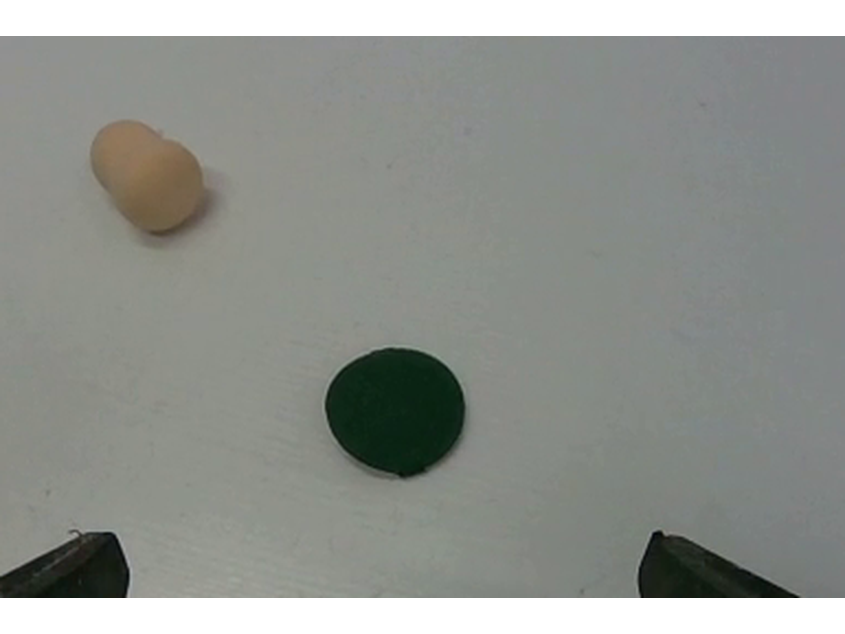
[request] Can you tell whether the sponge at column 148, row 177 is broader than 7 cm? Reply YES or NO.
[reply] NO
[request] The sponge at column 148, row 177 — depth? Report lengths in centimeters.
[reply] 34.8 cm
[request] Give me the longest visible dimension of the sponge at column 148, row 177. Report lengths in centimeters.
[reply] 5.3 cm
